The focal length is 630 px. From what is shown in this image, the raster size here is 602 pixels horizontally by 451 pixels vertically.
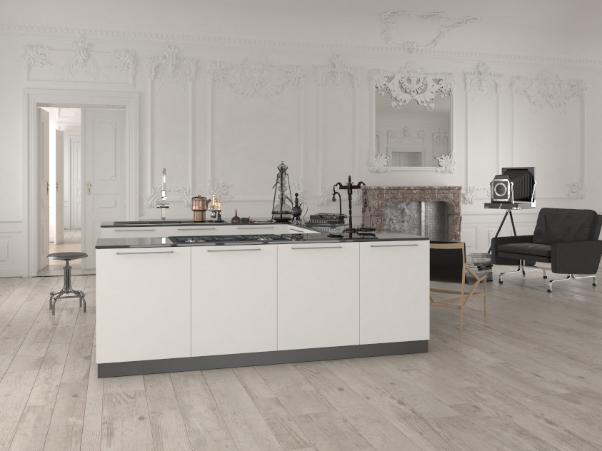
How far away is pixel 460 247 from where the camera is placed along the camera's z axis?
5726 millimetres

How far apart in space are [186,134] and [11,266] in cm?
304

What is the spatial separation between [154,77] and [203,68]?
29.1 inches

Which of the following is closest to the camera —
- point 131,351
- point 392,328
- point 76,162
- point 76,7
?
point 131,351

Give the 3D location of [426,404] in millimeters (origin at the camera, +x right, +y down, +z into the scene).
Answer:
(738, 1053, 3816)

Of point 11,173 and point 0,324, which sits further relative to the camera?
point 11,173

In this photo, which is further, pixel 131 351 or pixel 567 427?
pixel 131 351

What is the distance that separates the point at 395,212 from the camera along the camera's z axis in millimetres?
10353

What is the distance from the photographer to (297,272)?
460 cm

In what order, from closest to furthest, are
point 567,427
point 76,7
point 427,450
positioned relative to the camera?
point 427,450
point 567,427
point 76,7

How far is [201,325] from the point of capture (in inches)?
174

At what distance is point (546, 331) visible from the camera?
5.68m

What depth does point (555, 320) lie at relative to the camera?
611 cm

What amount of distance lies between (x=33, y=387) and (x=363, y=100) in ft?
23.5

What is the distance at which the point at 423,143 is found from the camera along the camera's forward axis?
10308 mm

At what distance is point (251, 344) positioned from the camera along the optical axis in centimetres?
454

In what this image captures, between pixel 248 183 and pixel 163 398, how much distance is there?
19.3 feet

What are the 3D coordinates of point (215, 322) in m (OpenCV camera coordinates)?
(-0.60, 0.67, 4.45)

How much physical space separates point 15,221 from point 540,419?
7.30 m

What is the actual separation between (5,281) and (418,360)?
19.5 ft

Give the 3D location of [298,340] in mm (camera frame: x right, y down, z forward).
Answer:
(-17, 826, 4638)

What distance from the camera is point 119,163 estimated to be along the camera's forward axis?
9485 millimetres

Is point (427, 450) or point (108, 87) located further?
point (108, 87)
